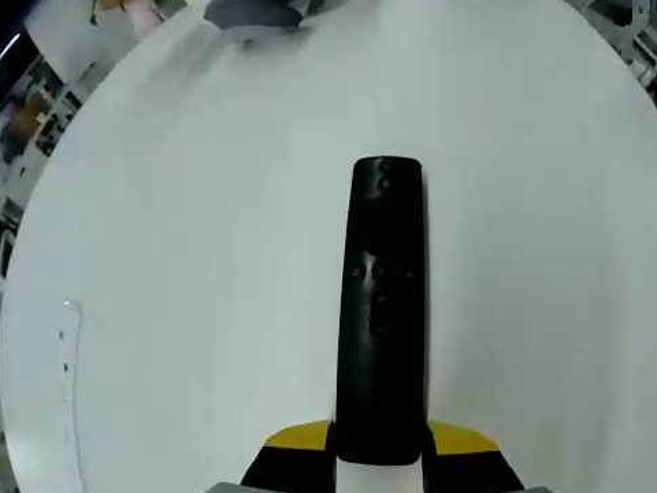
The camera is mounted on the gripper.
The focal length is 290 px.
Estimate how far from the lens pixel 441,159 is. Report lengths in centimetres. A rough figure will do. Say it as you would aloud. sixteen centimetres
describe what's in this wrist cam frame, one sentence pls A gripper's two fingertips are on either side of the lower end of a remote control lying on a white surface, with a cluttered background past the surface's edge.
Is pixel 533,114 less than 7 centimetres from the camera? no
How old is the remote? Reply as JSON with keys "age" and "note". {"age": null, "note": "can't tell the remote's age from a photo"}
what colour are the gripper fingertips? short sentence The fingertips are yellow and black.
